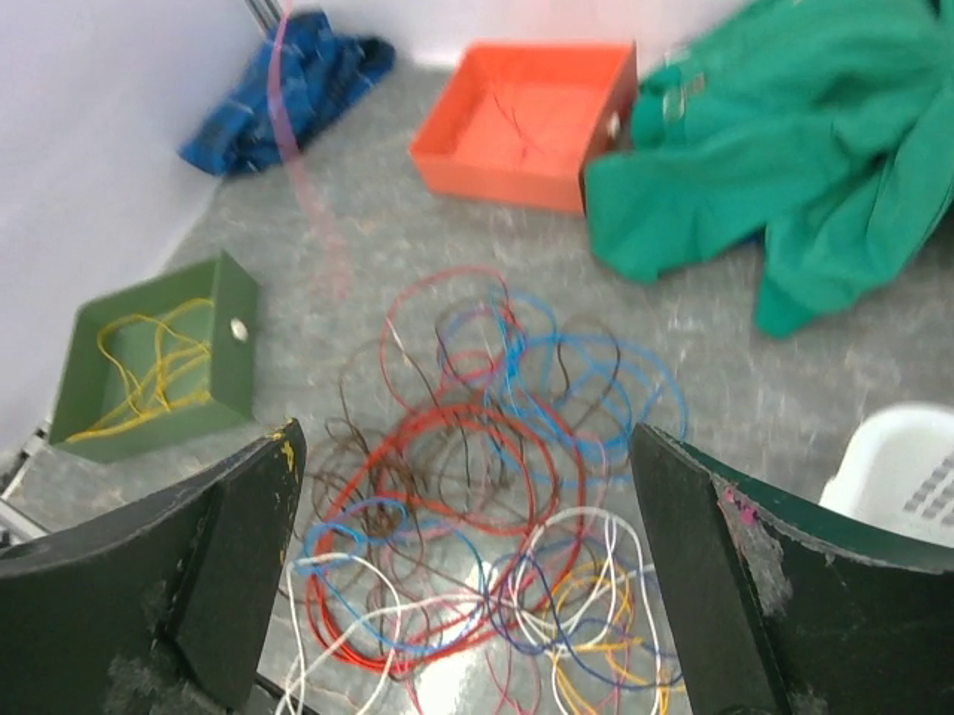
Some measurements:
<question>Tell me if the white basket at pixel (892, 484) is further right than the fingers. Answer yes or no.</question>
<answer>Yes.</answer>
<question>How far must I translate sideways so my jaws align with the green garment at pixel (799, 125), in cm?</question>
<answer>24.6 cm to the right.</answer>
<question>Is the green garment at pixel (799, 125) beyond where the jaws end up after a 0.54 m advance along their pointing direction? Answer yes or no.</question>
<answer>No.</answer>
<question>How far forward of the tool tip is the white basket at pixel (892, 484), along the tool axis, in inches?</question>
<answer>About 3.6 in.</answer>
